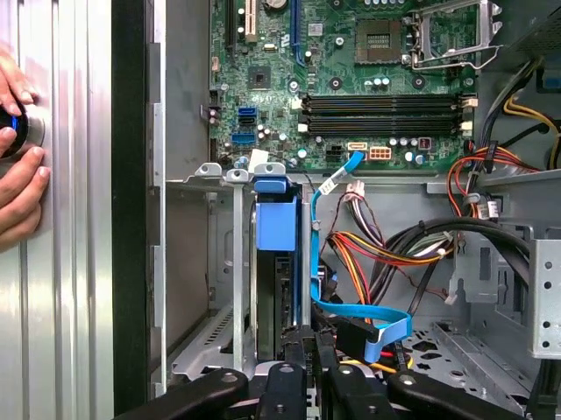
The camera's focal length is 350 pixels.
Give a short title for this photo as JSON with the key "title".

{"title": "Inside an Open Desktop Computer"}

How far would I have to move to get from the point near column 276, row 224 to pixel column 22, row 276 in a straight line, in mm?

It's about 346 millimetres.

Pixel column 57, row 401 — depth, in mm?

That's 378 millimetres.

Is the camera closer to pixel column 465, row 347 than to pixel column 22, row 276?

yes

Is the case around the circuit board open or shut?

It is open, with the parts inside exposed.

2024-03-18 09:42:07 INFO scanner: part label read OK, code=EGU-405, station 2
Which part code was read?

EGU-405

How far is the point near column 276, row 224 from where the picture was taken, in mm?

I'd estimate 191 millimetres.

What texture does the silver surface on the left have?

It has long, straight parallel ridges.

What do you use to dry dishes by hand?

A tea towel

